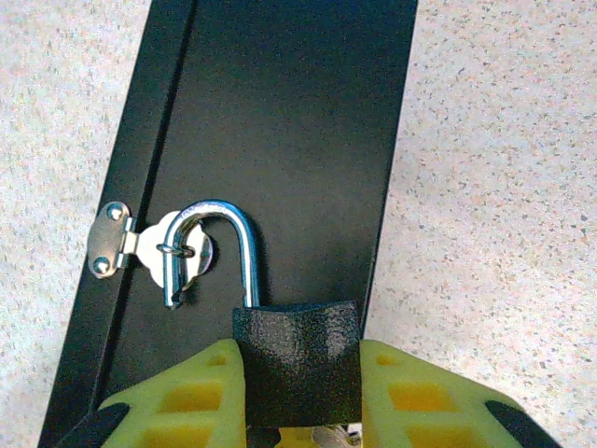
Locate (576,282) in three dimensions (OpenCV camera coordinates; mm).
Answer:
(190, 37, 248)

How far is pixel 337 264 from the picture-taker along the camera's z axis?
9.9 centimetres

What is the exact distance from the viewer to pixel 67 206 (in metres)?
0.318

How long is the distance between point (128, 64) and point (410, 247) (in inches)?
11.58

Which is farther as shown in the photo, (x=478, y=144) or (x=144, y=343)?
(x=478, y=144)

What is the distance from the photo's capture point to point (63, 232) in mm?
315

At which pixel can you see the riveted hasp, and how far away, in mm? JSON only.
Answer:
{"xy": [111, 241], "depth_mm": 109}

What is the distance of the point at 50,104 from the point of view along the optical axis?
336 mm

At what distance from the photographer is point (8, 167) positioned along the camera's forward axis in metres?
0.334

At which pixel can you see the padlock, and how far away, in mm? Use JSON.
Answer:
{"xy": [297, 359], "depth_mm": 82}

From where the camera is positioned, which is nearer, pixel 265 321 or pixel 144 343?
pixel 265 321

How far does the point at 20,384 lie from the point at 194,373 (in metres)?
0.326

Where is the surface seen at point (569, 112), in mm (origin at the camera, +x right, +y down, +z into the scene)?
(197, -84, 264)

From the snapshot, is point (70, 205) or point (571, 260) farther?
point (70, 205)

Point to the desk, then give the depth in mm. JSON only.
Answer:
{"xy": [494, 187], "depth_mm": 265}

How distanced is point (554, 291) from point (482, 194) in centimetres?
8.2

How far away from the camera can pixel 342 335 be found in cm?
8.5

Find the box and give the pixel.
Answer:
(280, 112)

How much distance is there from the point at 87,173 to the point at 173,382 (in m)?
0.306

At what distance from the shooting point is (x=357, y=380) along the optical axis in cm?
8.3

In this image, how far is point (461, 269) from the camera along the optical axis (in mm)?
261
